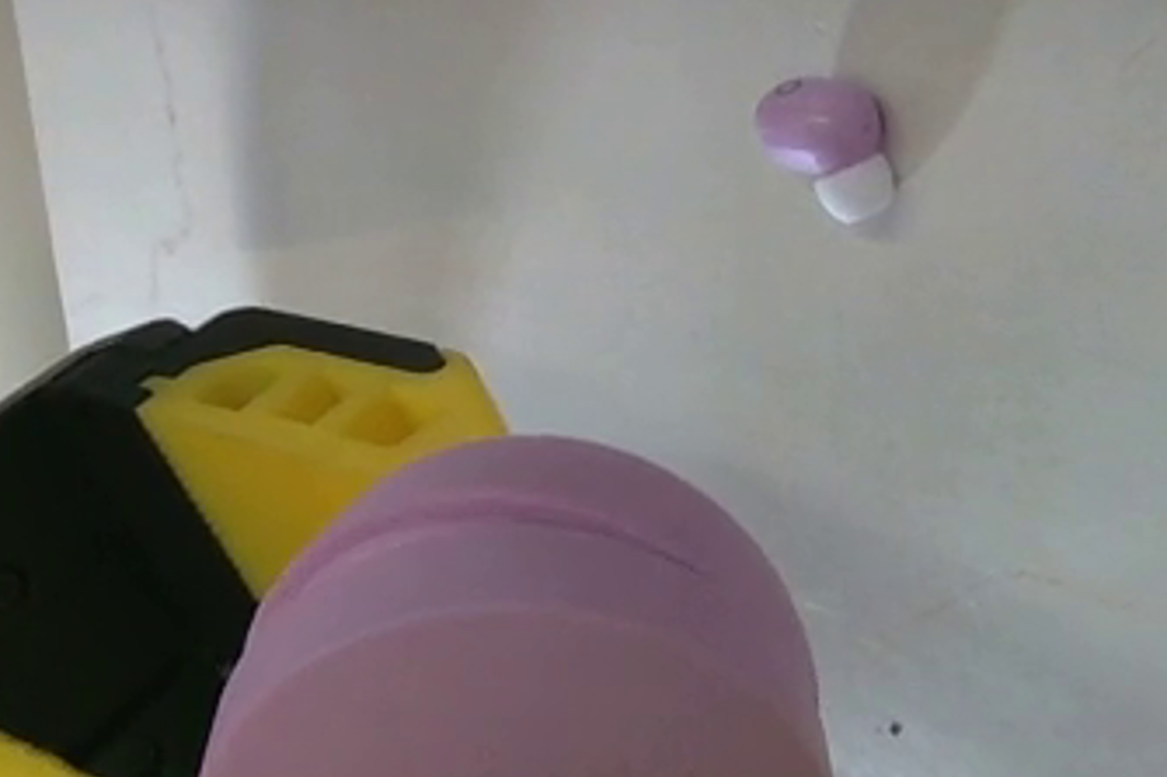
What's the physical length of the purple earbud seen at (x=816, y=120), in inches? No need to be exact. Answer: 1 inch.
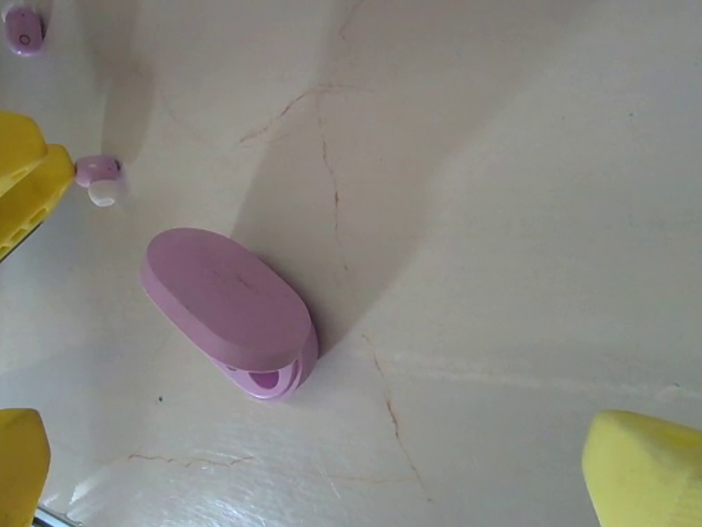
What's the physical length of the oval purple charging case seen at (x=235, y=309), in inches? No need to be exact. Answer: 3 inches.
